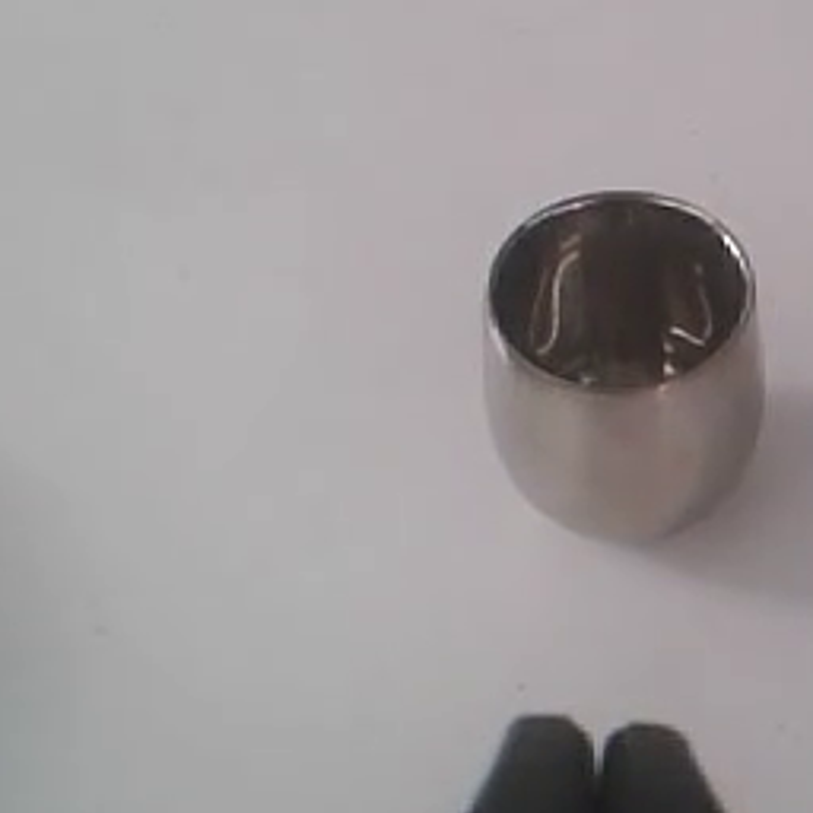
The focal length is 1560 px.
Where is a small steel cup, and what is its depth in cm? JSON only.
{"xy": [620, 322], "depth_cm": 44.3}
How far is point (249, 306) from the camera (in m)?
0.504
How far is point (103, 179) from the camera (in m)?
0.545
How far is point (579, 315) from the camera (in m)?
0.438
